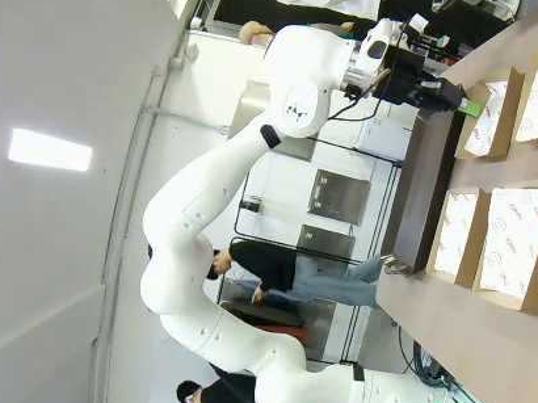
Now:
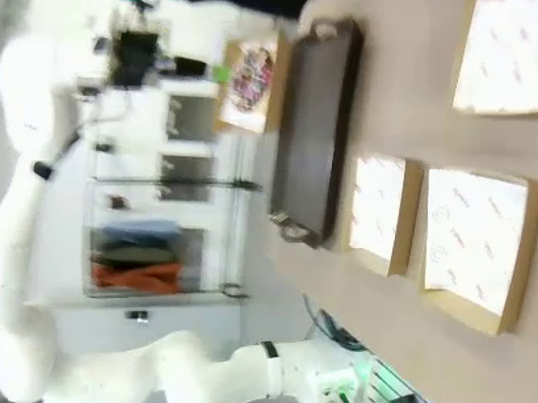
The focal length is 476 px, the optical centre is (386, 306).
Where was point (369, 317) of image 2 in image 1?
[440, 330]
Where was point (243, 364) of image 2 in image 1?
[330, 379]
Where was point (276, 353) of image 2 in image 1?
[362, 377]
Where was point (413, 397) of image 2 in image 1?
out of view
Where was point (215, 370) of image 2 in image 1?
[305, 377]
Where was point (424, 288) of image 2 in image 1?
[479, 287]
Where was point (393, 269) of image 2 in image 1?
[459, 278]
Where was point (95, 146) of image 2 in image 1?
[243, 204]
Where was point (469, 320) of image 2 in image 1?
[506, 306]
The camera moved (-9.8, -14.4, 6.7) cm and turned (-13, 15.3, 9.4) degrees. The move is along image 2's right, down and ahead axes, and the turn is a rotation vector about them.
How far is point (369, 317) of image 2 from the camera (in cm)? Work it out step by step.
In image 1: (440, 330)
Lens distortion: small
With the camera's turn undone = (440, 330) rotated by (13, -15.3, -9.4) degrees = (306, 222)
Shift in y = 222 − 317 = -95 px
Pixels from centre = 222 − 306 = -84 px
Depth = (focal length × move down − pixels from centre × move ahead) / shift = (476 × (-14.4) − (-84) × 6.7) / (-95) = (-6854.4 − (-562.8)) / (-95) = -6291.6 / (-95) = 66.2 cm
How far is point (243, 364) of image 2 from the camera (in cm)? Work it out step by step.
In image 1: (330, 379)
Lens distortion: too large to triangulate
Depth ≈ 89.8 cm
